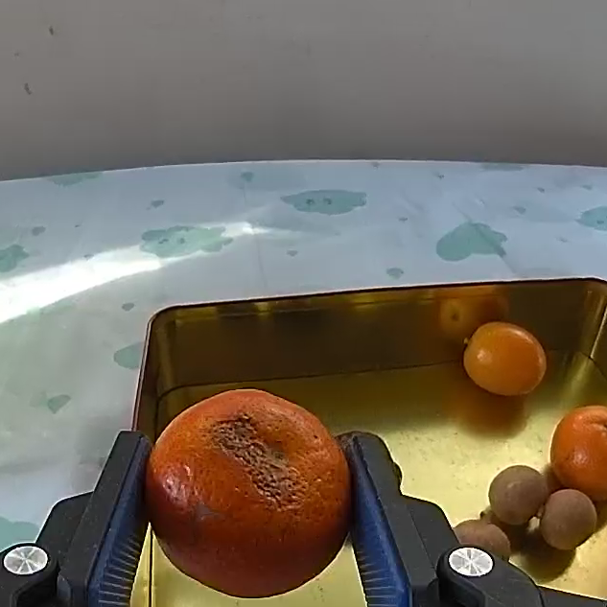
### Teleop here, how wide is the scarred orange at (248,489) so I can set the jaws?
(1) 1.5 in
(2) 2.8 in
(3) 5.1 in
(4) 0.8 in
(1)

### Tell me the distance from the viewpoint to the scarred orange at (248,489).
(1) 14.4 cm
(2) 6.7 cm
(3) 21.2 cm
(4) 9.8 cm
(4)

